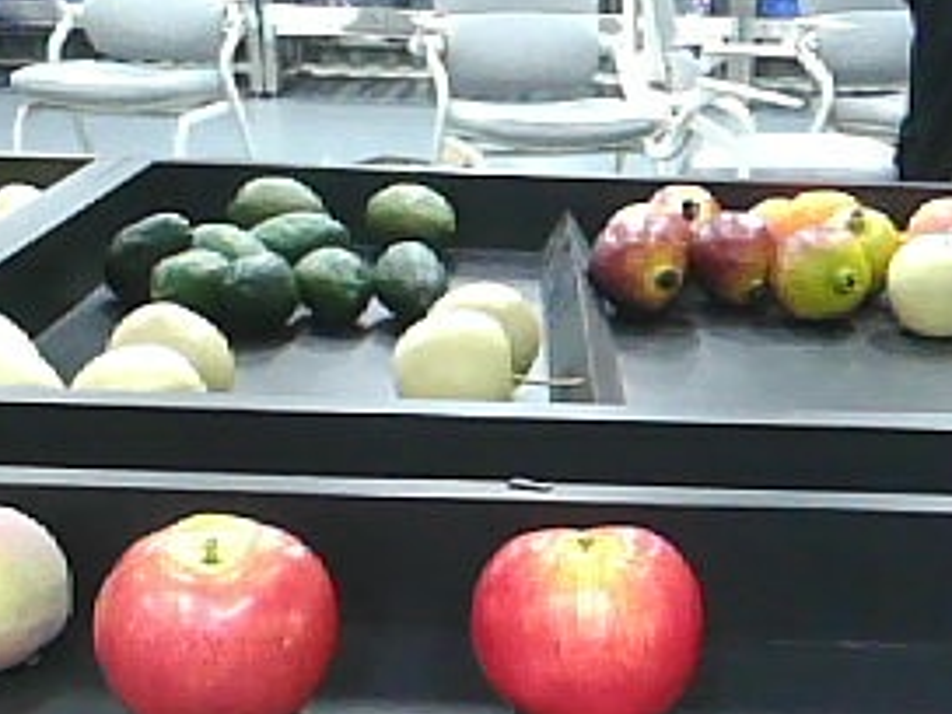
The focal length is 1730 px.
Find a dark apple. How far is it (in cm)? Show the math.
Pixel: (582, 610)
Edges: (474, 635), (701, 635)
Size in pixels = 701 − 474 = 227 px
Actual size ≈ 9.6 cm
Distance from the camera = focal length × actual size / size in pixels = 1730 × 9.6 / 227 = 73.2 cm
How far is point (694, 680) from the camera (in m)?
0.802
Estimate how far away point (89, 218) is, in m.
1.399
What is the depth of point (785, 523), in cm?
81.9
